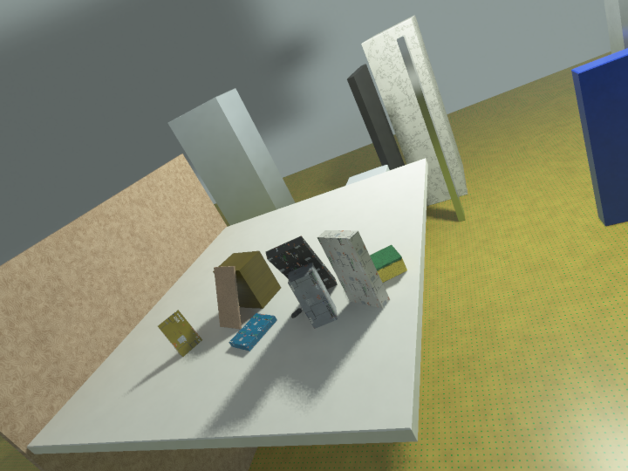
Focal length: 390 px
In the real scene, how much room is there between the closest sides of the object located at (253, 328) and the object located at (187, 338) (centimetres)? 13.3 centimetres
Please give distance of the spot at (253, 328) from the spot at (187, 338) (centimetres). 20.3 centimetres
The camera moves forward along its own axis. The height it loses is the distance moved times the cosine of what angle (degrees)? 68 deg
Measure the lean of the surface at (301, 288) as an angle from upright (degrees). 0 deg
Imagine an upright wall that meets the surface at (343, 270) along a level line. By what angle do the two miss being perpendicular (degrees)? 90 deg
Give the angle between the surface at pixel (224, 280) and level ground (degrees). 60 deg
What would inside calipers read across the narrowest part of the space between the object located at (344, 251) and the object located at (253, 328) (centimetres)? 19.1 centimetres
